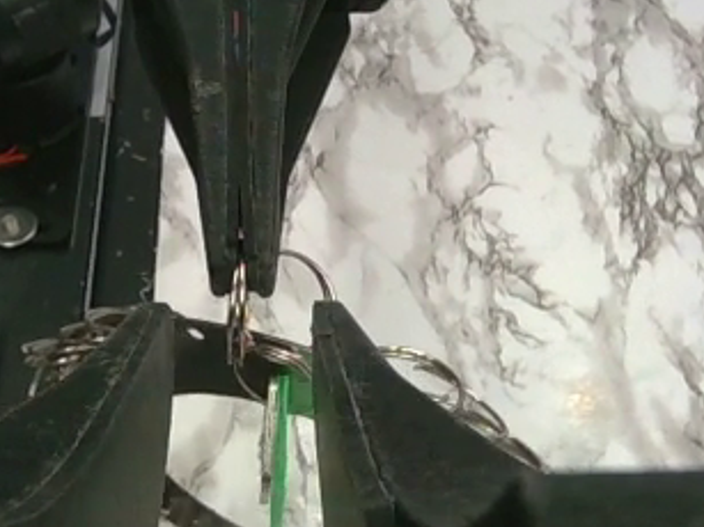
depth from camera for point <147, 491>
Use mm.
119
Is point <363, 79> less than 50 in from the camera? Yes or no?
yes
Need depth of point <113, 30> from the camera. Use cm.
61.1
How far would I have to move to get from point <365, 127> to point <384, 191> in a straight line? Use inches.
2.2
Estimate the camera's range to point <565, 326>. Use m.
0.526
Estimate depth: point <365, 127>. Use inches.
23.7
